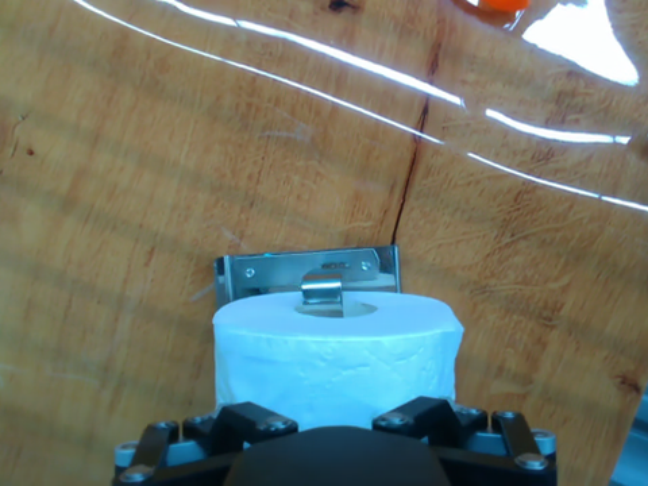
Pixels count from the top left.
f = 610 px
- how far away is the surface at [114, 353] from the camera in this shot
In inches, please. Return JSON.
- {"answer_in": 13.6}
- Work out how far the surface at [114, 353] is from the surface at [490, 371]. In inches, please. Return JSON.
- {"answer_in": 8.4}
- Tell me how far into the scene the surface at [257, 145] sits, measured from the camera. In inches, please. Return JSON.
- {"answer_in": 13.5}
